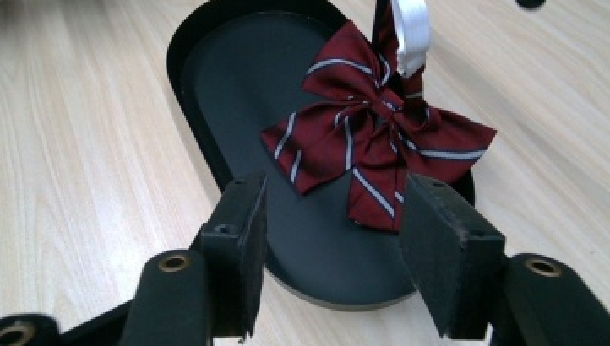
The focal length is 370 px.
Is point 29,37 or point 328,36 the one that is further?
point 29,37

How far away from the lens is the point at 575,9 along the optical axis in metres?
0.344

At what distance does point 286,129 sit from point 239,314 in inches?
8.64

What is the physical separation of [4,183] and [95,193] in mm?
80

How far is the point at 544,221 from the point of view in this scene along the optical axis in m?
0.250

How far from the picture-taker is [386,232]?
0.250 meters

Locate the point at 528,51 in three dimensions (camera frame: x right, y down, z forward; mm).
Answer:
(195, -107, 323)

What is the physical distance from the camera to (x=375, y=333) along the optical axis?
223 millimetres

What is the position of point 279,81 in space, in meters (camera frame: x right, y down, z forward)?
(-0.022, -0.079, 0.317)

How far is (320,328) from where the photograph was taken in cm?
22.6

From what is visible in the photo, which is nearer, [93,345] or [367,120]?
[93,345]

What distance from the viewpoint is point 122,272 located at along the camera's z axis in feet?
0.814

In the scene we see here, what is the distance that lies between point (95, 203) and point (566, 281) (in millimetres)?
293

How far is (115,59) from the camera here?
13.65 inches

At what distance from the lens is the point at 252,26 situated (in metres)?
0.353

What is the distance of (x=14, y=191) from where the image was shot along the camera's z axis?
28.3 cm

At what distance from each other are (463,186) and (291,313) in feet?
0.456

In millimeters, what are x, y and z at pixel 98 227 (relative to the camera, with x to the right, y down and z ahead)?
(-151, 40, 265)

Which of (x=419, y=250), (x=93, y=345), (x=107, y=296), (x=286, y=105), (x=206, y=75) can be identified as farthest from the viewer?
(x=206, y=75)

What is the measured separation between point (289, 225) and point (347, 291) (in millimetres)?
58

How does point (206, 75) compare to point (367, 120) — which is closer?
point (367, 120)

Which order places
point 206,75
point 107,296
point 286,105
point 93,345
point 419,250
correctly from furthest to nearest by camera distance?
point 206,75, point 286,105, point 107,296, point 419,250, point 93,345

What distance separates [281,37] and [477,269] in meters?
0.313
